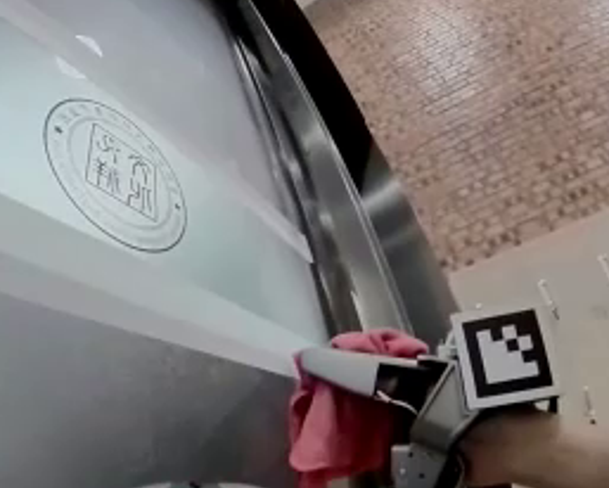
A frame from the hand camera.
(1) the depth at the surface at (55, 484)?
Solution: Approx. 102 mm
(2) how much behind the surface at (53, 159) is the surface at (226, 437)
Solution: Approx. 38 mm
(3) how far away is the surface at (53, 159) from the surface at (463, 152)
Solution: Approx. 2482 mm
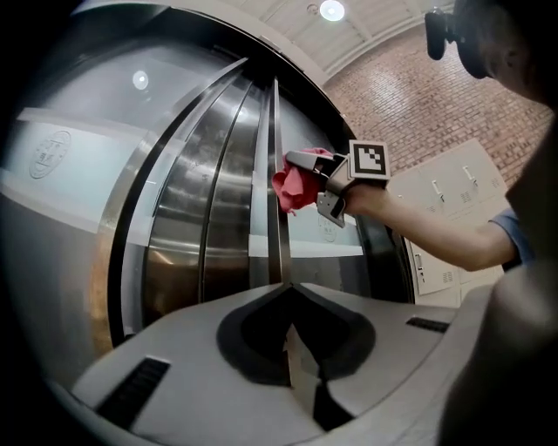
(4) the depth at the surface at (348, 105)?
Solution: Approx. 1701 mm
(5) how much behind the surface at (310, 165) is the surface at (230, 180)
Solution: Approx. 58 mm
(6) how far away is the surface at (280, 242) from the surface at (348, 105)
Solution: Approx. 2743 mm
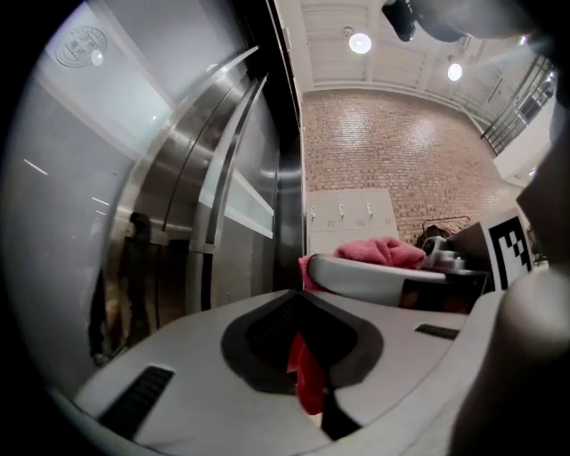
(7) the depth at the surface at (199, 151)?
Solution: Approx. 359 mm
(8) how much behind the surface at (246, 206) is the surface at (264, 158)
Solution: Approx. 267 mm
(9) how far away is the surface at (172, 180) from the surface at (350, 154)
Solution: Approx. 2369 mm
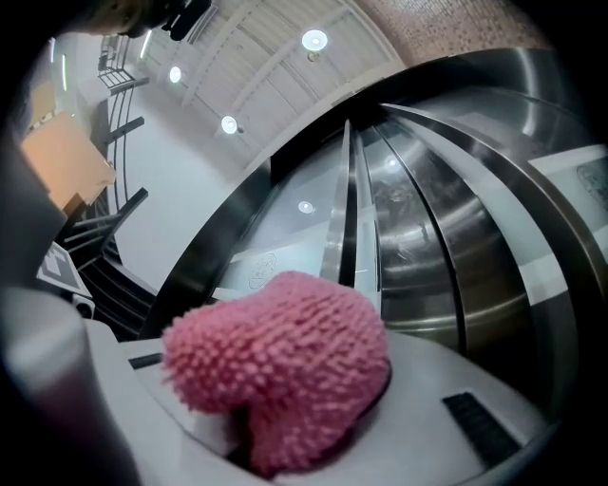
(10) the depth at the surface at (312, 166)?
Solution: Approx. 834 mm
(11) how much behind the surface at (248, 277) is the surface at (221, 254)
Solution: Approx. 301 mm
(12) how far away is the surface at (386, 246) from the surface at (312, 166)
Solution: Approx. 796 mm
